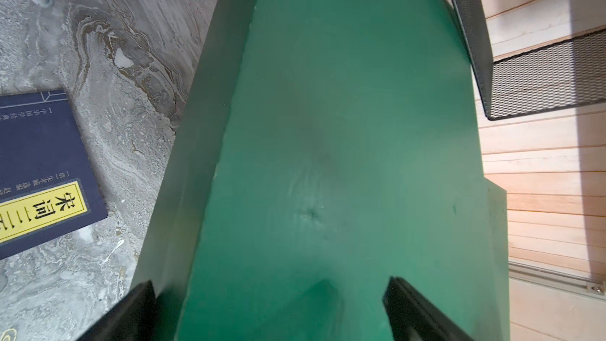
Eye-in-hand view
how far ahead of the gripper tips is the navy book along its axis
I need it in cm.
11.7 cm

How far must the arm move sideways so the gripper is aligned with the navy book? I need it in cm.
left 23.0 cm

